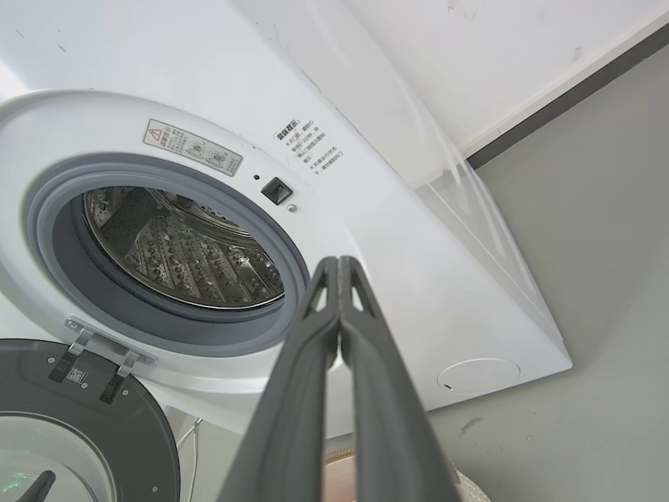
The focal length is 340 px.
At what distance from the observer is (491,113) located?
0.825 meters

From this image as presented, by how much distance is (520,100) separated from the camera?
0.795 m

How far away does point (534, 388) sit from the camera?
516 mm

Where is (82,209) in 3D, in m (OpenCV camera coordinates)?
(-0.337, -0.056, 0.450)

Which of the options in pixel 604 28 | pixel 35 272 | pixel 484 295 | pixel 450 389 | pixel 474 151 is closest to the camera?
pixel 484 295

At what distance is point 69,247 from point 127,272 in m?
0.120

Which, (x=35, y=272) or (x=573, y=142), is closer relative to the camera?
(x=35, y=272)

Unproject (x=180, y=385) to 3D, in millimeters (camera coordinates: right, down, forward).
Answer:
(-264, 231, 585)

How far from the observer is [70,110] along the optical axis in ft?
0.915

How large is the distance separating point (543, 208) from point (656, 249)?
0.218 meters

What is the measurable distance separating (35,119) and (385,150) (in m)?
0.304

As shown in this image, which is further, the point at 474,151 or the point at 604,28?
the point at 474,151

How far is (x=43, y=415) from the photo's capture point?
0.453 metres

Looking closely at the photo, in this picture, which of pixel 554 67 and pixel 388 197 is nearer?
pixel 388 197

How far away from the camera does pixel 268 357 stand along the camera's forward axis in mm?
533

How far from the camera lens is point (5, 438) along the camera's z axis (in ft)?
1.395

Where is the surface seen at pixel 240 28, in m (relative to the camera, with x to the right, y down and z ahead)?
(-0.062, -0.145, 0.219)

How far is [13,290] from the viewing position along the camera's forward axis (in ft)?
1.495

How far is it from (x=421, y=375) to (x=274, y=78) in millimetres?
434

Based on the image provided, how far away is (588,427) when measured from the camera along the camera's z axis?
17.37 inches

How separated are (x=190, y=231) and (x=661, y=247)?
838 millimetres

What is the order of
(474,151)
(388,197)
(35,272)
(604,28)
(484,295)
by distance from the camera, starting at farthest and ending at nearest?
(474,151) > (604,28) > (35,272) > (484,295) > (388,197)

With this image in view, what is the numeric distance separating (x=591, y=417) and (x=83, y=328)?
0.729 meters
